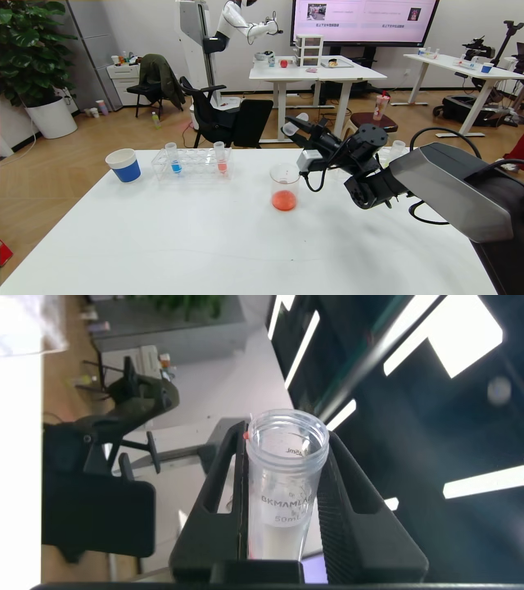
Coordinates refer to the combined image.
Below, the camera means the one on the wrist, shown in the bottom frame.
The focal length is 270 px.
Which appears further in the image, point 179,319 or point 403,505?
point 403,505

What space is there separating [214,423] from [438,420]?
2.515 m

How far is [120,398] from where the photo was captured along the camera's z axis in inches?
98.46

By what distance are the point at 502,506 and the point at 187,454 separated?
2933 millimetres

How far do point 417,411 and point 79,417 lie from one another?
3.473 metres

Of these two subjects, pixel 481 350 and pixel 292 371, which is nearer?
pixel 481 350

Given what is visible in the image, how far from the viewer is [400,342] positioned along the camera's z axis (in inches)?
122.43

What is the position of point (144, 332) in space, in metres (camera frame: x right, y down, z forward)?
(-1.247, -1.219, 2.848)

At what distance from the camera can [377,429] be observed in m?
3.734

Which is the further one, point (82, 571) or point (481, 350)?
point (481, 350)

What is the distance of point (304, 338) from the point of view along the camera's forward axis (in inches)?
179.74

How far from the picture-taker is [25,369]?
297 millimetres

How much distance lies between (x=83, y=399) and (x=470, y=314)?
3438mm

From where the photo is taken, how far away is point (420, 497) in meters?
3.272

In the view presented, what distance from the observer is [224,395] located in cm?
350.3

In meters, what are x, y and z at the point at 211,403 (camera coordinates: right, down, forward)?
(-0.627, -0.540, 3.447)

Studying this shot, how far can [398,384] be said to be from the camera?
332.5cm
